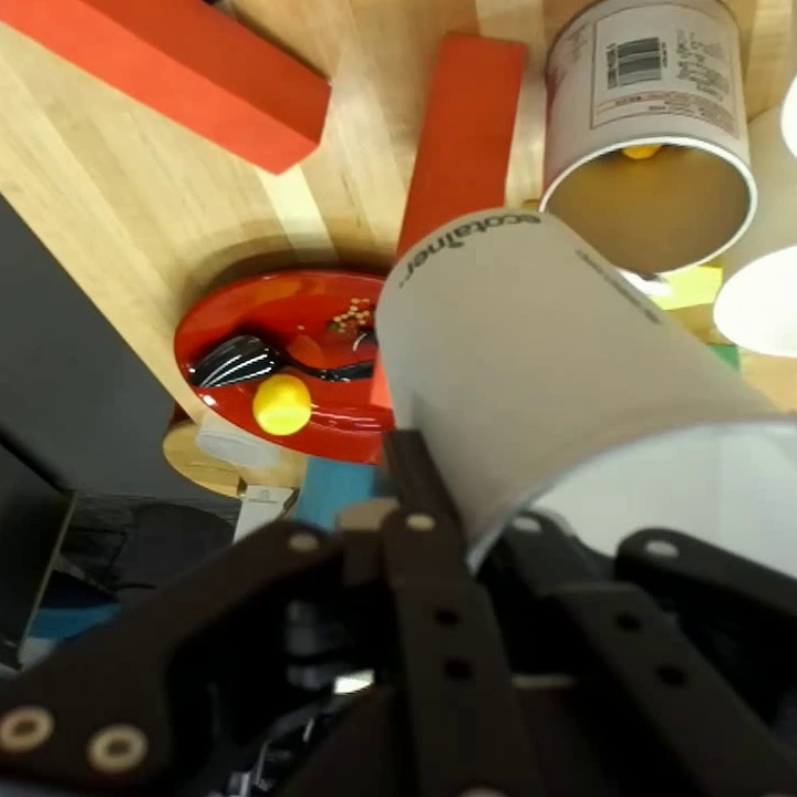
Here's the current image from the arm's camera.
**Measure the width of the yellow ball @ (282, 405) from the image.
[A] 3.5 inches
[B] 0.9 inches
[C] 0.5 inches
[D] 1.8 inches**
[D]

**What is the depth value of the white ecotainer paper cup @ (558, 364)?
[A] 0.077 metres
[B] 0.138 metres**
[B]

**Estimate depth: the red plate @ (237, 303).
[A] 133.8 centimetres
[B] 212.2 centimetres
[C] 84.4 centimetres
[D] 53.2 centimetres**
[D]

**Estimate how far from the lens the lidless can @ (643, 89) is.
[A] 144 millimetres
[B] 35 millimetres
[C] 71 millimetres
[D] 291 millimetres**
[D]

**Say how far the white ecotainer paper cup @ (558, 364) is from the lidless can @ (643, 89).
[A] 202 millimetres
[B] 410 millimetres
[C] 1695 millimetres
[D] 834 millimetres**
[A]

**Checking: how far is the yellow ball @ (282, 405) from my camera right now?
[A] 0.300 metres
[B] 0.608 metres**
[B]

